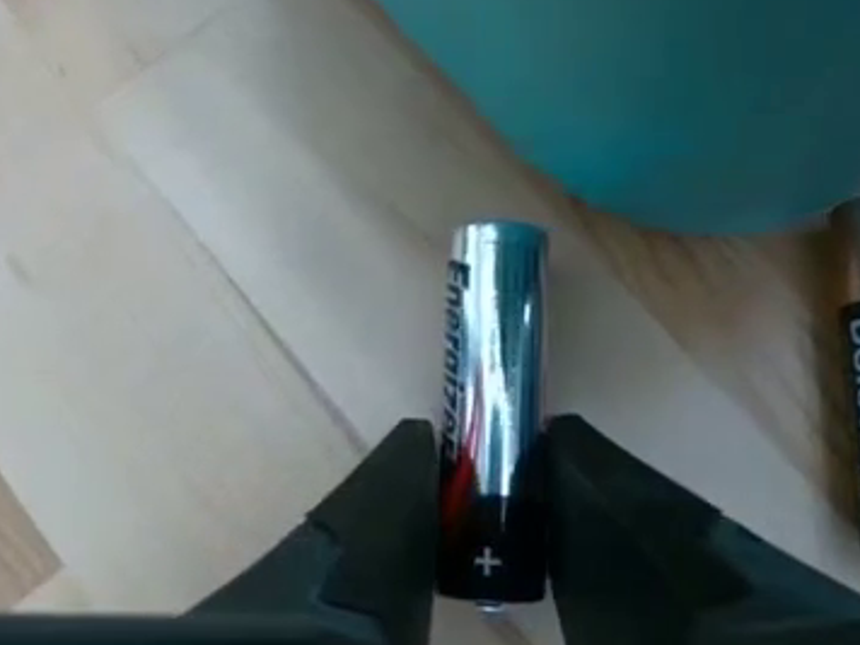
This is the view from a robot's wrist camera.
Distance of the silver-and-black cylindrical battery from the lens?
Approx. 0.090 meters.

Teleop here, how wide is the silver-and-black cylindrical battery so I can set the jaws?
Approx. 0.011 meters.

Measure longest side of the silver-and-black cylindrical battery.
Approx. 0.044 meters.

